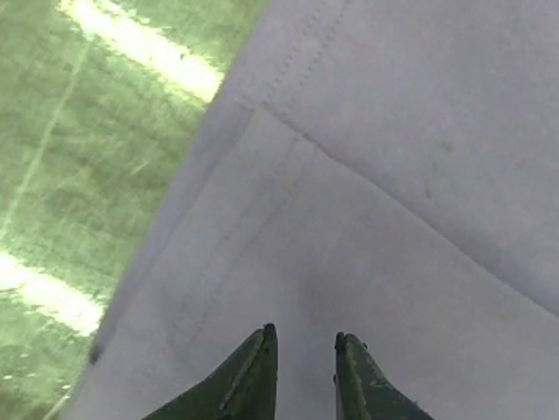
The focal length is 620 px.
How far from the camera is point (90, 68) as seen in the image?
173mm

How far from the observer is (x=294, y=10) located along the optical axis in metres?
0.176

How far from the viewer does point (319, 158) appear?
18.0 cm

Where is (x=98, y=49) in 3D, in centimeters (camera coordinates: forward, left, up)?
(17.3, 4.8, 4.2)

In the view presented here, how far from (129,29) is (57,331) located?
86 mm

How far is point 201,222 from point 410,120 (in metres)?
0.068

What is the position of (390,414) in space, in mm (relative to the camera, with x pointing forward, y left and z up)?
(91, -17, -31)

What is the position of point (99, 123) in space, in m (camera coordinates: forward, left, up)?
(0.174, 0.049, 0.023)

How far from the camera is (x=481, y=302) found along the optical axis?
18.9 cm

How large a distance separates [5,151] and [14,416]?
0.076 metres

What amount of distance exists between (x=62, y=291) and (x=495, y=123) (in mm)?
136

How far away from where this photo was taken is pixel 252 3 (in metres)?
0.175

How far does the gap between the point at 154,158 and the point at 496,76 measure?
0.337ft

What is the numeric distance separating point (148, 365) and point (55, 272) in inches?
1.47

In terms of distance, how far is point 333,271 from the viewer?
0.602ft

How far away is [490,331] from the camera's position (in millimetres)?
190

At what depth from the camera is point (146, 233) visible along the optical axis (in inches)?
7.01

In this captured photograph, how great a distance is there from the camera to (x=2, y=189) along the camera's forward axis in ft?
0.570
